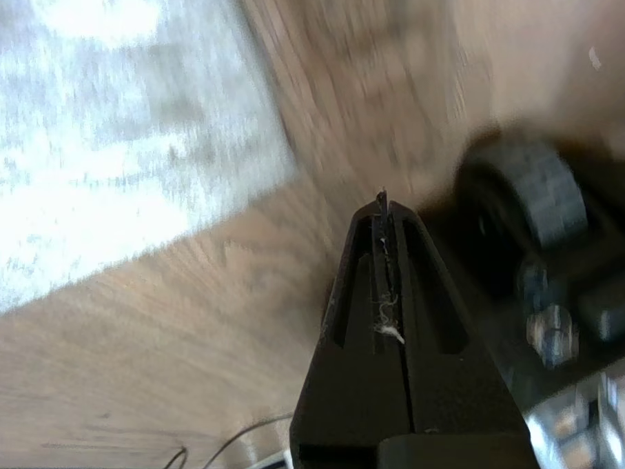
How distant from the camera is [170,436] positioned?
79.1 centimetres

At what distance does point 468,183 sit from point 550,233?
9.4cm

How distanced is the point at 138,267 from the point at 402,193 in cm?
27.1

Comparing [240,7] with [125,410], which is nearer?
[240,7]

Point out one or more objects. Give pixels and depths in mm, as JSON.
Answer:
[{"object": "rug", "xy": [76, 123], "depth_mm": 271}]

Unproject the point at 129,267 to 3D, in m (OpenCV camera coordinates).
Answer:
(-0.160, 0.029, 0.405)

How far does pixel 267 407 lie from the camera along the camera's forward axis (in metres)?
0.877

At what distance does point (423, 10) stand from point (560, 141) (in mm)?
310

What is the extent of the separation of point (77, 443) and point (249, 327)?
12.66 inches

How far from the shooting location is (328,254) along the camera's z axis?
0.521 meters

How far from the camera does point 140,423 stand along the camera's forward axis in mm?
701

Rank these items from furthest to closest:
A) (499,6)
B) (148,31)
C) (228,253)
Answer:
(228,253) > (499,6) > (148,31)

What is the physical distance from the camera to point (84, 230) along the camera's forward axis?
0.336m

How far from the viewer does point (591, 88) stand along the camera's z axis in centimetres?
46.1

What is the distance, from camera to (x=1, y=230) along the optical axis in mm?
309

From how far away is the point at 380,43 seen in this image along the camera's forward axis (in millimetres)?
317

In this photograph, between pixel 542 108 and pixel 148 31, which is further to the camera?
pixel 542 108

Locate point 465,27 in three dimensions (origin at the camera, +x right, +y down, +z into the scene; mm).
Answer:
(116, -157, 333)
